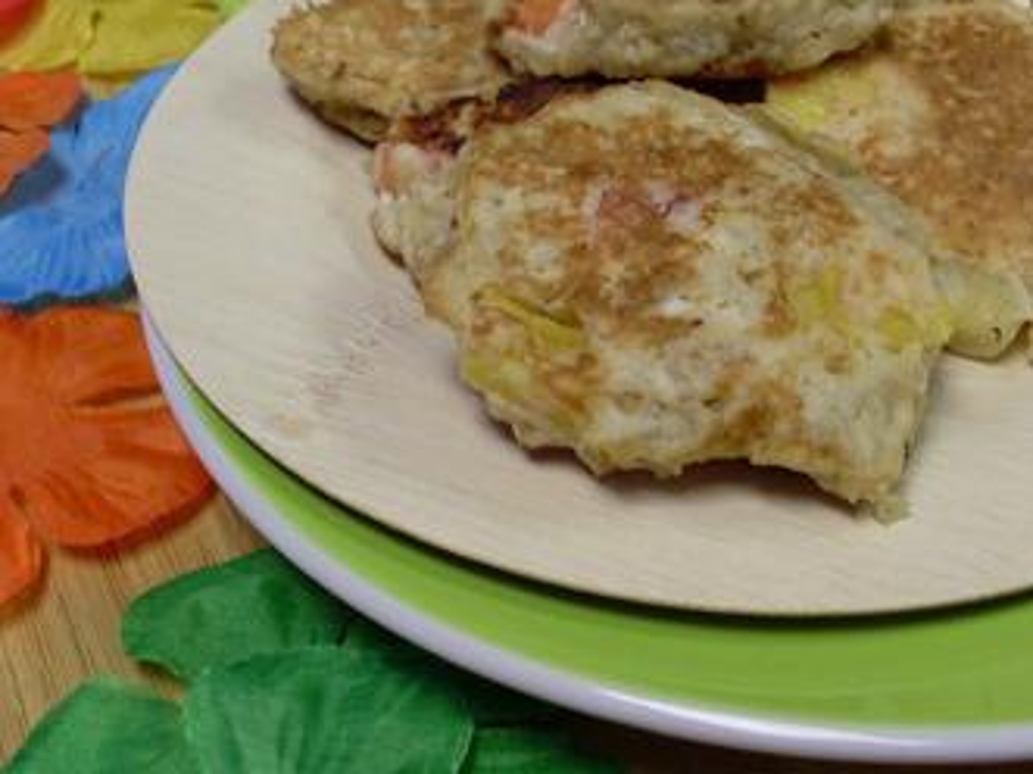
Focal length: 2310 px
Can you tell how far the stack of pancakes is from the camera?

31 cm

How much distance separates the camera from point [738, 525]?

30 cm

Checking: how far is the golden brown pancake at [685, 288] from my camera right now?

30 cm

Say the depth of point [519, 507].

30 cm

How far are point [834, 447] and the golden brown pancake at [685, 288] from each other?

3 cm

